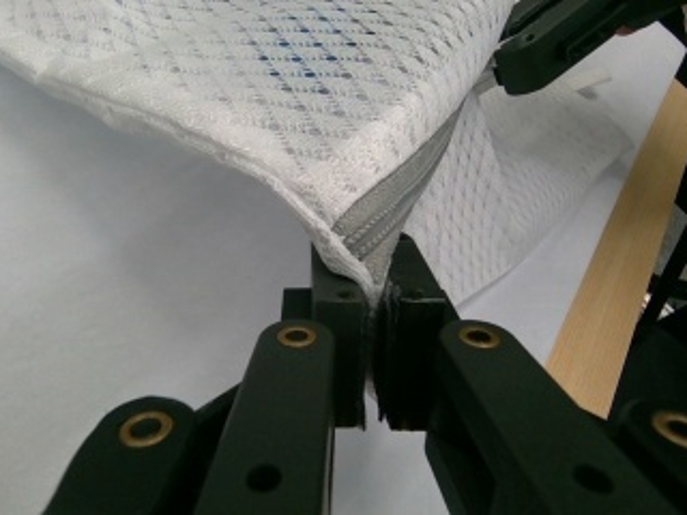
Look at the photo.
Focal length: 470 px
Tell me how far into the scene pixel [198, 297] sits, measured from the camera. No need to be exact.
roughly 0.15 metres
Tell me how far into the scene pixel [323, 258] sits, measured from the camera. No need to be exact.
roughly 0.09 metres
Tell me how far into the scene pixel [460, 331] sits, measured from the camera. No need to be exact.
roughly 0.08 metres
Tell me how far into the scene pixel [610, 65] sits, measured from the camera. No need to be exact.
roughly 0.33 metres
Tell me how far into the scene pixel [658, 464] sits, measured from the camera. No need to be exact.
roughly 0.06 metres
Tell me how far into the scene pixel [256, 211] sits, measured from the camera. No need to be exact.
roughly 0.17 metres
